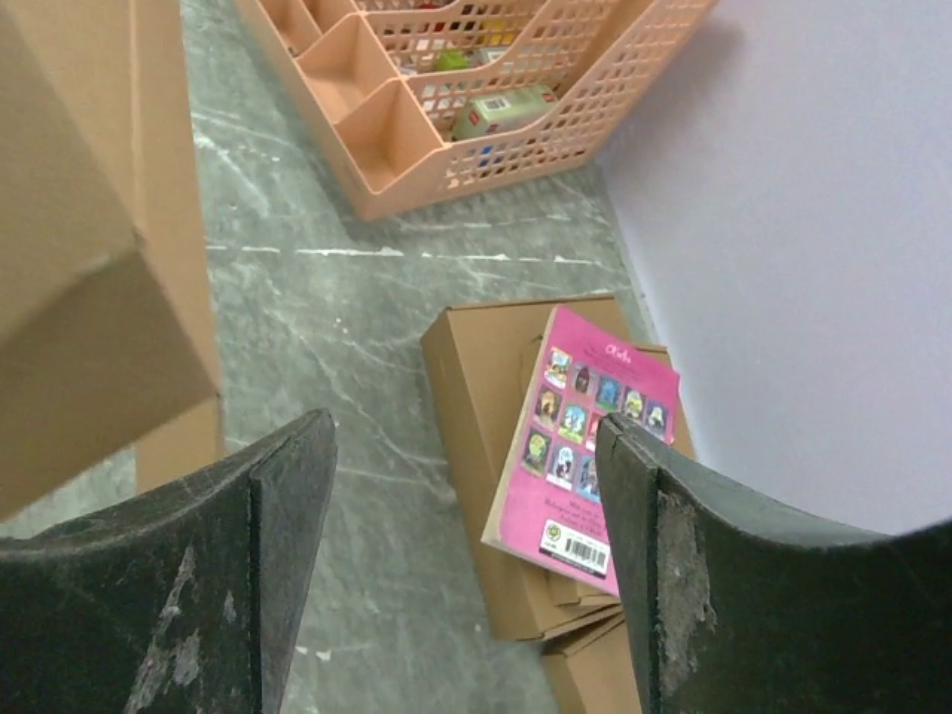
Robot, how far forward along the approach axis is the cardboard @ 473,371 from your fingertips? Answer in cm. Format: JSON
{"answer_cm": 20.4}
Looking down the gripper's axis, how far ahead of the tips is the box @ 589,670? Answer in cm. Format: JSON
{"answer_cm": 1.2}
Determine the axial distance between the fingertips and the pink booklet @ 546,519. Answer in cm. Format: JSON
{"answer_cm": 8.2}
In order to align with the box @ 589,670, should the arm translate left or right? Format: JSON
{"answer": "right"}
Quick one: is the pink booklet leftward of the tool tip? Format: JSON
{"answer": false}
